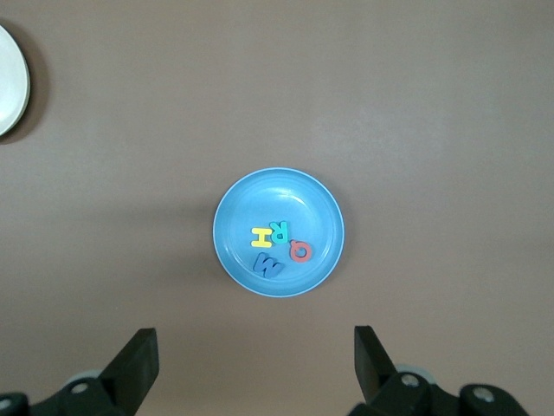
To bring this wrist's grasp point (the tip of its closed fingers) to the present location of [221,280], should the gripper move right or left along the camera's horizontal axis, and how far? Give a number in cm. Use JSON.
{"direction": "left", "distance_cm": 8.3}

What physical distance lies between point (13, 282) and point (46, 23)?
0.427m

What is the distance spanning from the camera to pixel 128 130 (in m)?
0.527

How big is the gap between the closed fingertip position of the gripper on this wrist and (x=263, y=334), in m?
0.412

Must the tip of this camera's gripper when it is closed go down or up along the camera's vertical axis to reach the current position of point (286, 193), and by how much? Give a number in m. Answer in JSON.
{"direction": "up", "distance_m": 0.084}

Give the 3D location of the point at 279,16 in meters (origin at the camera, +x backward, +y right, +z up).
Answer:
(-0.494, 0.000, 0.286)

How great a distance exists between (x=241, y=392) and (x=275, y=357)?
0.087m

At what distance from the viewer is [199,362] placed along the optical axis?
56.2cm

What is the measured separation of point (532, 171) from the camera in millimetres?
494

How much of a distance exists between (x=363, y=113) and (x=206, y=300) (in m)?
0.386

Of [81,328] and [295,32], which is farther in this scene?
[81,328]

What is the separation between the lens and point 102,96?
1.718ft

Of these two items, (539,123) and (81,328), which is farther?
(81,328)

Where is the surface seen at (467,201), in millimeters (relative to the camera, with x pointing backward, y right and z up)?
(-505, 286, 12)

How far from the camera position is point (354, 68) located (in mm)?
496

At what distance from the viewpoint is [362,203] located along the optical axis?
1.692 feet

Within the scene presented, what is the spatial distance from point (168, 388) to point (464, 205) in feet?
1.872

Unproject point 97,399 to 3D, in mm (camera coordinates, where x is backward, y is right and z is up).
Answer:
(-97, -53, -56)

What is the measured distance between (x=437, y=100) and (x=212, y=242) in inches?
15.95

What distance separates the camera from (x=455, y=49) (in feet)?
1.587

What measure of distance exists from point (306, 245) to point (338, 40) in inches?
12.22

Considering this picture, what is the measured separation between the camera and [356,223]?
52.0cm

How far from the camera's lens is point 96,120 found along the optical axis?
20.81 inches

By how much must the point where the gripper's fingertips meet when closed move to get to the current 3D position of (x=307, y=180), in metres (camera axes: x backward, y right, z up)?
(-0.338, 0.054, 0.103)
